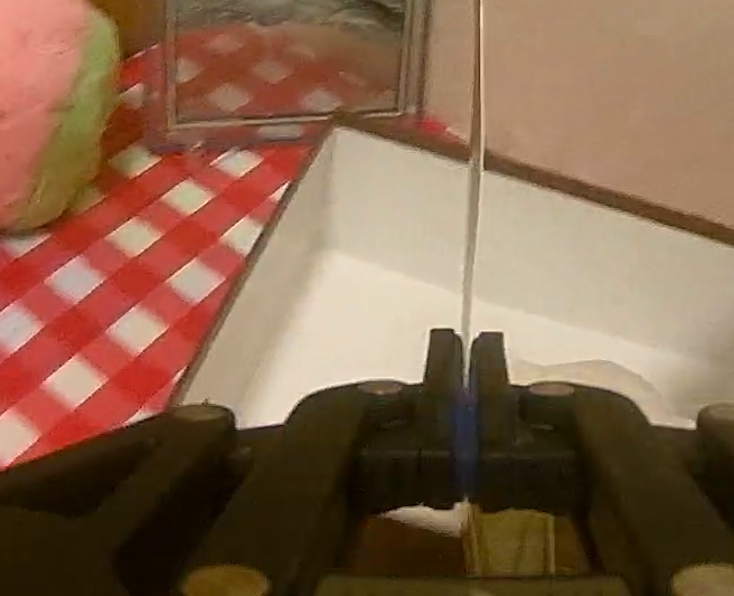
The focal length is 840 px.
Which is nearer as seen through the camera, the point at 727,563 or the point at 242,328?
the point at 727,563

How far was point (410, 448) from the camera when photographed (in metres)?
0.100

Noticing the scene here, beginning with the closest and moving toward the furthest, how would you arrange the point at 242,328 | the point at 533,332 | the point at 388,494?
the point at 388,494 → the point at 242,328 → the point at 533,332

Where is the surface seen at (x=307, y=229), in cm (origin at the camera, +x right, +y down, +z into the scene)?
(-3.7, -4.1, 51.1)

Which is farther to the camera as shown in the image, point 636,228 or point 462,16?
point 462,16

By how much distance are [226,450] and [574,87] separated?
0.569 m

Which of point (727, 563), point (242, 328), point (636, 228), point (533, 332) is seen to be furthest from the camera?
point (533, 332)

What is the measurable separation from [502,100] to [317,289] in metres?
0.237

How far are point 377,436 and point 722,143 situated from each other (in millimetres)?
536

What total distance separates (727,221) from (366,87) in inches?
11.69

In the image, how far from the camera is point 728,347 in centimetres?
52.0

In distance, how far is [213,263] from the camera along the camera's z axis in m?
0.541

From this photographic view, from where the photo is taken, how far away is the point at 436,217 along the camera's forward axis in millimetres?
514

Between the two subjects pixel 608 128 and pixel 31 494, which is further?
pixel 608 128

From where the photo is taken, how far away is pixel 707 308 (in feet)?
1.648

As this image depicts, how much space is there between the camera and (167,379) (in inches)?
18.70

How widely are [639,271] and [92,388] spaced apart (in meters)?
0.335

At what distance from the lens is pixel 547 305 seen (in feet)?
1.772

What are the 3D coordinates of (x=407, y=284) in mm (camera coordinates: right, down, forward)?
(27, -9, 553)

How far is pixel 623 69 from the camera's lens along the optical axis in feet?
1.885

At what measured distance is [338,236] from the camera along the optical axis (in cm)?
55.1

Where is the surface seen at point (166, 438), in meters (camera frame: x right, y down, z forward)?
(-0.023, 0.017, 0.093)

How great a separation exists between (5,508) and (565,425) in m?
0.068
